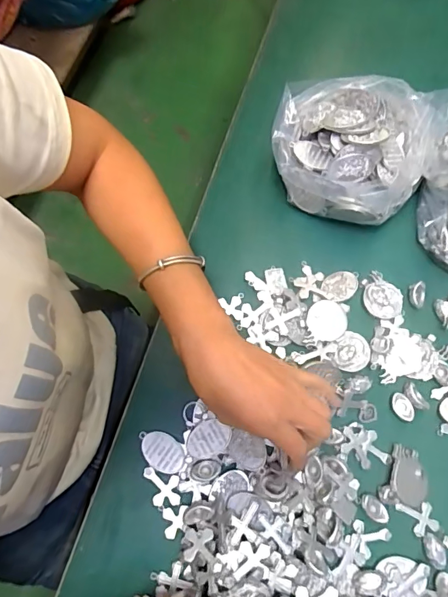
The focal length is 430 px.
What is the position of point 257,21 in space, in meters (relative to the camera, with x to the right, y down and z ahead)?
(0.109, -0.904, 1.376)

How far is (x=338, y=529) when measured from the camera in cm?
37.4

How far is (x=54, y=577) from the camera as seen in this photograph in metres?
0.483

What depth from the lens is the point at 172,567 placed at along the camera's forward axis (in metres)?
0.371

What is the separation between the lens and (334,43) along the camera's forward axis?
524mm

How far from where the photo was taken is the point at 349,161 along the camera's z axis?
398 millimetres

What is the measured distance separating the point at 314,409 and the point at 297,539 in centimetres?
12.4

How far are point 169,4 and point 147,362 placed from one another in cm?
142.1

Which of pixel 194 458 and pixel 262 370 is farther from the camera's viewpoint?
pixel 194 458

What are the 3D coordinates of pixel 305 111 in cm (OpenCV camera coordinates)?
(8.0, -18.7, 42.7)

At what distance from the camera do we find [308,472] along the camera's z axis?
1.261ft

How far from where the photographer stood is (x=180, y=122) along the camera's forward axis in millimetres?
1294

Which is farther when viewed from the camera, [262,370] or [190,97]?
[190,97]

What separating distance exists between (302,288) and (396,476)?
186 mm

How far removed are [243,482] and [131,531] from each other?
0.341ft

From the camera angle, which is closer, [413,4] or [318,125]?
[318,125]

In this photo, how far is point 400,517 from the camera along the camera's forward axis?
0.392 metres

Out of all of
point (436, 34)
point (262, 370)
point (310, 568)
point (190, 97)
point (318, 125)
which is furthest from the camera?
point (190, 97)

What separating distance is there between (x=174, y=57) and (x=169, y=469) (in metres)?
1.333

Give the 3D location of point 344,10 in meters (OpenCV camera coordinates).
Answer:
(0.149, -0.359, 0.531)

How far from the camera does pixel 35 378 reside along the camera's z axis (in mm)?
260

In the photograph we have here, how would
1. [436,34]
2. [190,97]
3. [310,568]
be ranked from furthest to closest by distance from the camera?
[190,97] > [436,34] > [310,568]

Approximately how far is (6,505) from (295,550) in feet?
0.772
